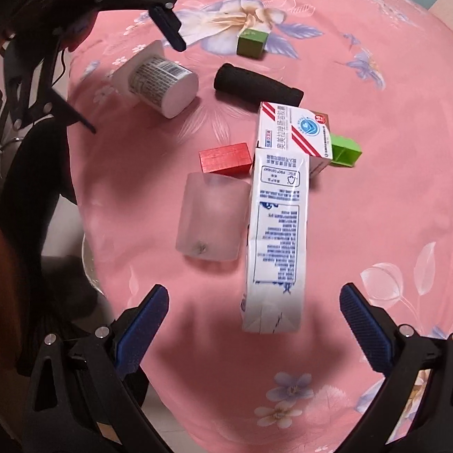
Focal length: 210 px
Going by the photo, to move the small red-striped box at pixel x=296, y=134 to where the red block at pixel x=226, y=162 is, would you go right or left?
left
To reach the light green block at pixel x=345, y=150, does the red block at pixel x=226, y=162 need to go left or right, judging by the image?
right
Find the tall milk carton at pixel x=277, y=240 in the image. Is the light green block at pixel x=345, y=150 to the right or left of it?
right
Estimate the width of the tall milk carton at pixel x=277, y=240: is it below 0.8 inches? Return a boolean.
false
The light green block at pixel x=345, y=150 is the goal: which vertical direction on screen gets the tall milk carton at pixel x=277, y=240 there?
up
